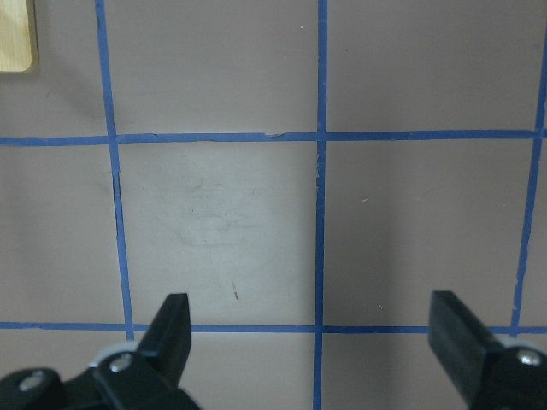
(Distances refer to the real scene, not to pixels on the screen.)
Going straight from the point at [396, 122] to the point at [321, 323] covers 25.7 cm.
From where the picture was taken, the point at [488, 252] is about 47.2 cm away.
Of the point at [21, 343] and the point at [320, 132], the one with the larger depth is the point at [21, 343].
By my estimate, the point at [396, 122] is 44.5 cm from the camera.
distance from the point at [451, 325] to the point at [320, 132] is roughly 34.5 cm
